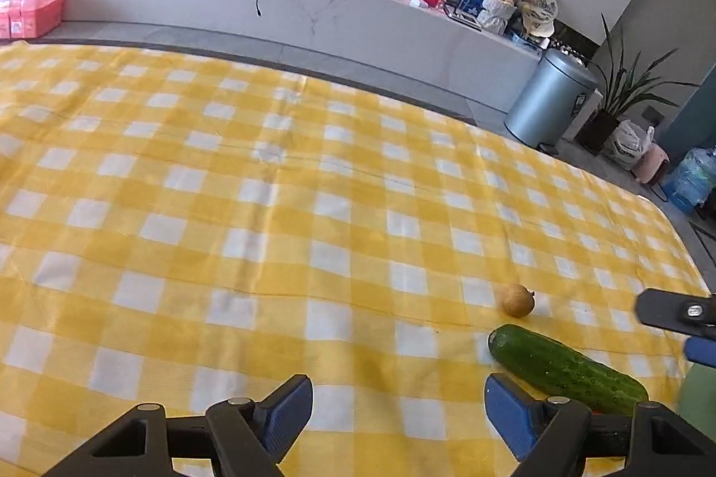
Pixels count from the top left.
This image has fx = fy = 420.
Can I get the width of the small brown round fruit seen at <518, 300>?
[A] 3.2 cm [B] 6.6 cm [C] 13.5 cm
A
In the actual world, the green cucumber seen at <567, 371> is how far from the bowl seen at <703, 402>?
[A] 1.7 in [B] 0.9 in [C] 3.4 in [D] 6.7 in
D
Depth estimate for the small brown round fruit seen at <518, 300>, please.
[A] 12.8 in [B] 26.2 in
A
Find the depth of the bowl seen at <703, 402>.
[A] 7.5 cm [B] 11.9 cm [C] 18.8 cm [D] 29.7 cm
D
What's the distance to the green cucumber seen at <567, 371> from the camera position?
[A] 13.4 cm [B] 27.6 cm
B
